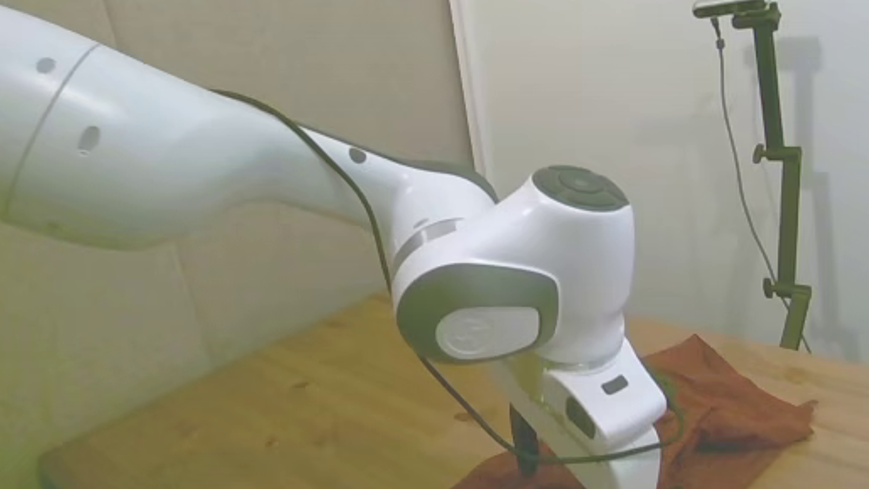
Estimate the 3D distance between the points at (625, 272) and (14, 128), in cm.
36.0
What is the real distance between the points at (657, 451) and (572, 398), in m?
0.077
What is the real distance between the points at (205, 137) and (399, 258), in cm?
15.2
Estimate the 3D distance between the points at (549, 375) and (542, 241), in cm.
11.7
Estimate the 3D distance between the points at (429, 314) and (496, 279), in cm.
4.9
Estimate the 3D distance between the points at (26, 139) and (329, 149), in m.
0.193
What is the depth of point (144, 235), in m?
0.365
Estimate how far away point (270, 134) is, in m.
0.443
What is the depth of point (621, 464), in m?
0.477
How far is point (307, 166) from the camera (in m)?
0.480
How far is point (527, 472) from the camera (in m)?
0.650
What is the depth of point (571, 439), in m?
0.535
